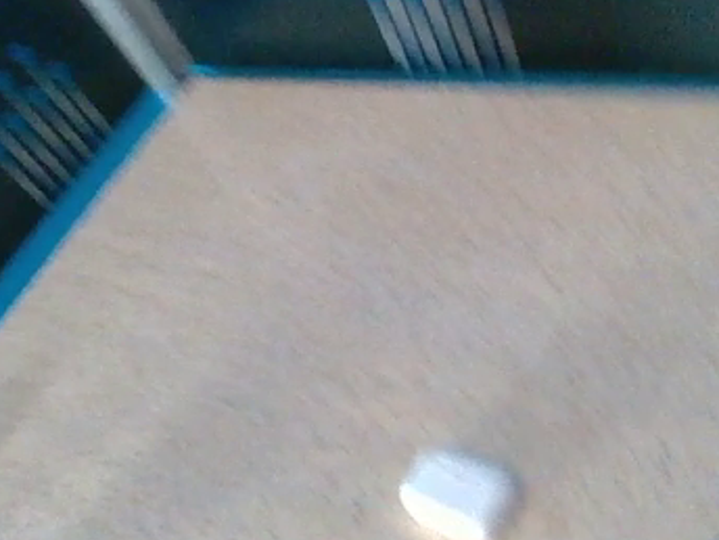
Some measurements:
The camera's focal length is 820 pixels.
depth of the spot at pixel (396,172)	65.8 cm
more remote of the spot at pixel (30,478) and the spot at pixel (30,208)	The spot at pixel (30,208)
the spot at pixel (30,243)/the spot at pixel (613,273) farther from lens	The spot at pixel (30,243)
